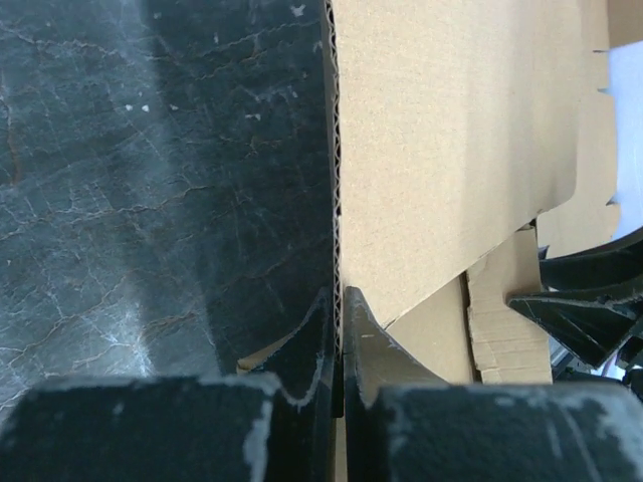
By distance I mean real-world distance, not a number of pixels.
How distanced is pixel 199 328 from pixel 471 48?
211 mm

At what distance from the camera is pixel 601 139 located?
64.6 cm

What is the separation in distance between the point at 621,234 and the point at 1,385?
2.727 feet

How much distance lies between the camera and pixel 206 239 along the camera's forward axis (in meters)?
0.22

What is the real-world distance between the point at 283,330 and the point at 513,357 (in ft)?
0.73

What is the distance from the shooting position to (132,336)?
198 millimetres

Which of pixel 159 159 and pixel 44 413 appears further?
pixel 159 159

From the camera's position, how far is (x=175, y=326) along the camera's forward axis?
0.691 ft

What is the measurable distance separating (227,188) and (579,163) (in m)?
0.54

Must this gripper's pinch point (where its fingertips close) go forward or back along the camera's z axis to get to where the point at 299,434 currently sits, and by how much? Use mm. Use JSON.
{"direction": "back", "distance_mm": 101}

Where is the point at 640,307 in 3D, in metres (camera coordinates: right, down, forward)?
(0.209, 0.044, 0.269)

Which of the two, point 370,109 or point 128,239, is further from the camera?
point 128,239

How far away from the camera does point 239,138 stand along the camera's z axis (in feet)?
0.77

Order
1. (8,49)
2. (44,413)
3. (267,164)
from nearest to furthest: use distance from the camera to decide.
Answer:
(44,413) → (8,49) → (267,164)

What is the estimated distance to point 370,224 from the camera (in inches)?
6.99

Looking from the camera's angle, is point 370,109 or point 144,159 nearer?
point 370,109

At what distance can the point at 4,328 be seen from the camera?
0.17m

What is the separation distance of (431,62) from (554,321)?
0.747 ft

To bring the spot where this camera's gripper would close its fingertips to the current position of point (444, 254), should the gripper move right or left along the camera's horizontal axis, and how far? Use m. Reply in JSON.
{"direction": "right", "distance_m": 0.059}

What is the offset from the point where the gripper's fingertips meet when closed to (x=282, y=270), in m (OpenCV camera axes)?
(-0.029, -0.002, 0.103)

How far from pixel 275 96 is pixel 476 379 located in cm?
29.7

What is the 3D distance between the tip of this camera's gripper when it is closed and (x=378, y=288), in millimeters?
37

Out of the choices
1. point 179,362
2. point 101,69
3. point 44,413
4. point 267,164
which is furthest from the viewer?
point 267,164

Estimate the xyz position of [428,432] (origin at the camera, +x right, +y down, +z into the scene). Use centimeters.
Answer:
(0.8, 1.4, 3.1)

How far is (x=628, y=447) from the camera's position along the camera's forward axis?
0.096 ft

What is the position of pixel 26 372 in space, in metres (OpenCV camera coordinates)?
(-0.114, 0.051, 0.173)

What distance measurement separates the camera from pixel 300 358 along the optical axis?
8.7 centimetres
